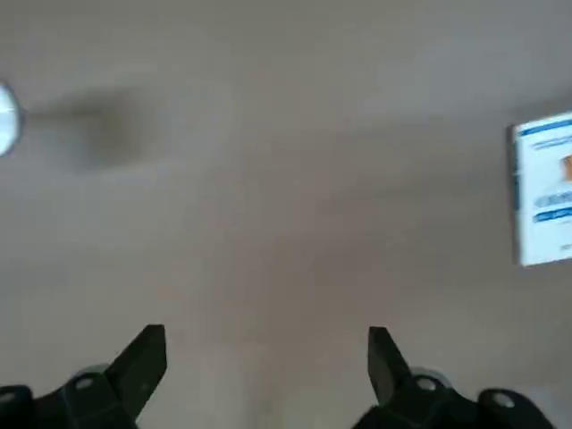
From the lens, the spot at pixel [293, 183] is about 55.6 cm away.
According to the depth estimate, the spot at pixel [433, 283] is 60.7 cm from the camera.
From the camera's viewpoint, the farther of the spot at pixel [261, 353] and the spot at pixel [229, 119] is the spot at pixel [261, 353].
